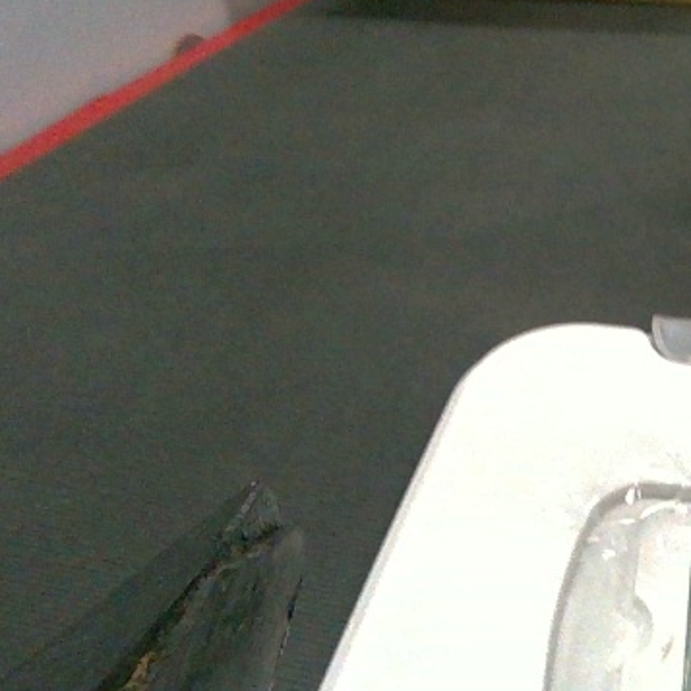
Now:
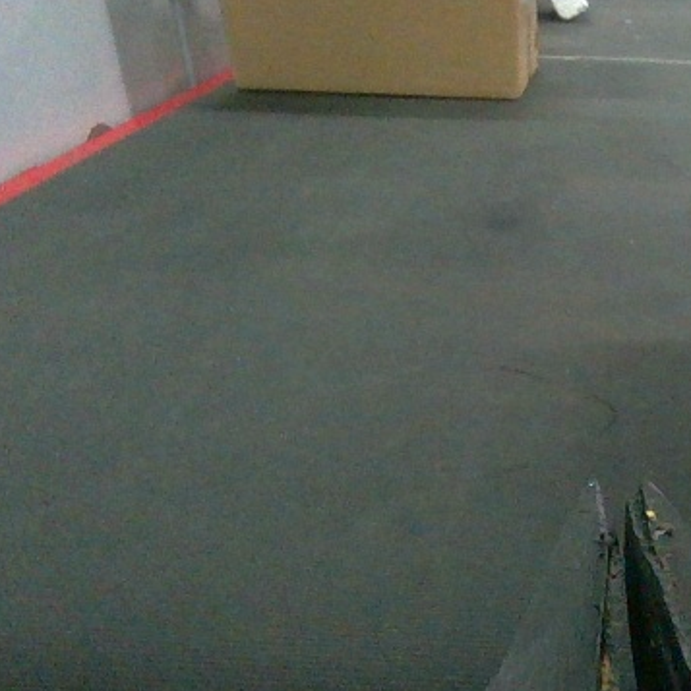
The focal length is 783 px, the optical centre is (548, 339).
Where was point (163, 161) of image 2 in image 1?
[252, 92]
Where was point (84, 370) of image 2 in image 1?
[61, 480]
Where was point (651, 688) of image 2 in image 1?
on the gripper
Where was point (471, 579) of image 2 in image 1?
out of view
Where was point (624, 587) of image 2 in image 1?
on the gripper
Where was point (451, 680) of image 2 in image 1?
out of view
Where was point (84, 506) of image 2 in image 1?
out of view
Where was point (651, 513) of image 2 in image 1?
on the gripper
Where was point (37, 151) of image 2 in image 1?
[105, 77]
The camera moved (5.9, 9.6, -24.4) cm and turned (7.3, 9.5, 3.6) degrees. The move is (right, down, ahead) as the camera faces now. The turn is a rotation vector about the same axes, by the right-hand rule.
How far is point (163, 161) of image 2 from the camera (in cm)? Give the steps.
Same point in image 1: (252, 92)
Lens distortion: small
Corrected for the turn = (252, 92) rotated by (-7.3, -9.5, -3.6) degrees = (91, 207)
Shift in x = 91 − 163 = -72 px
Pixels from centre = 91 − 548 = -457 px
Depth = (focal length × move right − pixels from centre × move ahead) / shift = (783 × 5.9 − (-457) × (-24.4)) / (-72) = (4619.7 − 11150.8) / (-72) = -6531.1 / (-72) = 90.7 cm
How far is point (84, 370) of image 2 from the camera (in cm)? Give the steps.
Same point in image 1: (61, 480)
Lens distortion: small
Corrected for the turn = (61, 480) rotated by (-7.3, -9.5, -3.6) degrees = (-150, 654)
Shift in y = 654 − 370 = 284 px
Pixels from centre = 654 − 339 = 315 px
Depth = (focal length × move down − pixels from centre × move ahead) / shift = (783 × 9.6 − 315 × (-24.4)) / 284 = (7516.8 − (-7686)) / 284 = 15202.8 / 284 = 53.5 cm
